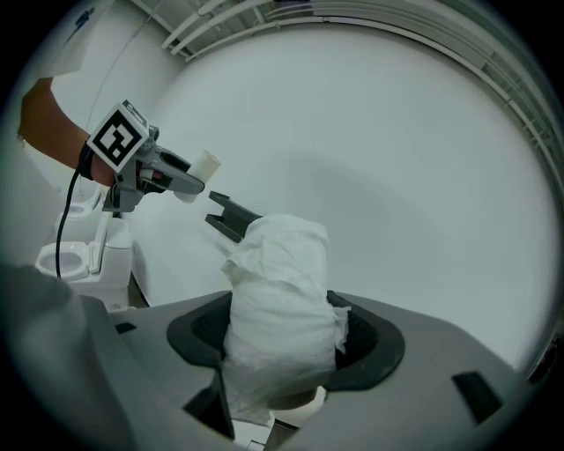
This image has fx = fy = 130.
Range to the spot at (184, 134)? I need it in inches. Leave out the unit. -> 24.0
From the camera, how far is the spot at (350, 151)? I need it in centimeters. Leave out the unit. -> 33.6
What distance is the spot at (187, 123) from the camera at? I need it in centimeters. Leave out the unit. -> 61.8
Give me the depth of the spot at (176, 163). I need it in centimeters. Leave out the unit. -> 20.0
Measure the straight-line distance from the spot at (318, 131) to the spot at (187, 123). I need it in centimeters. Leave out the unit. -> 84.3
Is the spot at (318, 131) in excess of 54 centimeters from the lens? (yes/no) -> no
